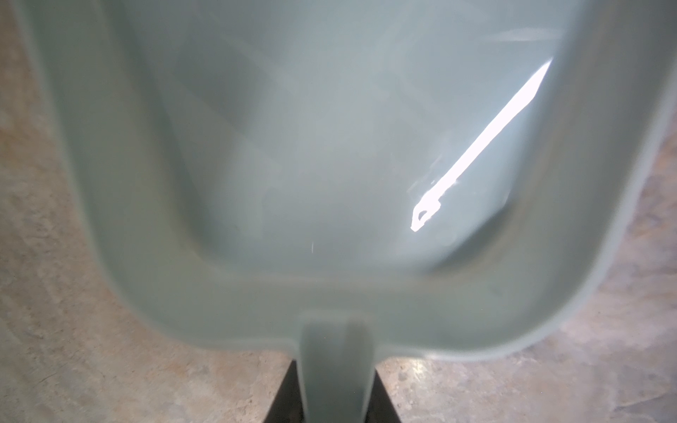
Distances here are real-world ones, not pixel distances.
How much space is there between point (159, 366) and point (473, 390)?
5.73 inches

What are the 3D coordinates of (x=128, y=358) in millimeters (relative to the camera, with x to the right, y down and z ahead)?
(-94, 59, 111)

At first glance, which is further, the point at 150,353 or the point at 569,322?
the point at 150,353

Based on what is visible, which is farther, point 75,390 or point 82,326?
point 75,390

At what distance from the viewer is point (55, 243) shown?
0.09 meters

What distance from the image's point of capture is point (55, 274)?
0.303 ft

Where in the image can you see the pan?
[330, 146]

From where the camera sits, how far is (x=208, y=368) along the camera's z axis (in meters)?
0.11

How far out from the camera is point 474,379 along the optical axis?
0.10 m

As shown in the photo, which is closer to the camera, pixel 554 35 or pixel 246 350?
pixel 554 35

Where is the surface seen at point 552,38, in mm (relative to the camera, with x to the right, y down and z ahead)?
(56, -44, 60)

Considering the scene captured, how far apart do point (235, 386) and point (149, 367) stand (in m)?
0.04

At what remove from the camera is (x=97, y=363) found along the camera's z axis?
0.11 m

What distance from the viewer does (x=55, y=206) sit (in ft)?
0.26

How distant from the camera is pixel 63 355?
113mm

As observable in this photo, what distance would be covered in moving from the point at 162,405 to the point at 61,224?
0.10 m

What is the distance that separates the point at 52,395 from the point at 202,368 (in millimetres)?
96

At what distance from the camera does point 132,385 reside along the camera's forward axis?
11.9 cm
